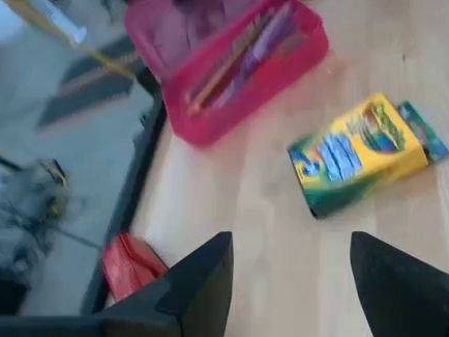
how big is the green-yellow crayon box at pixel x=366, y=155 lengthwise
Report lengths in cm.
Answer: 11.5 centimetres
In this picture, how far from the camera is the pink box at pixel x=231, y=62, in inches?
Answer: 17.7 inches
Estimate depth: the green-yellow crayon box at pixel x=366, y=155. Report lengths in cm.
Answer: 26.1 centimetres
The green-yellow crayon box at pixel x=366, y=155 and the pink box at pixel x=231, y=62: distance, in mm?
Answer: 267 millimetres
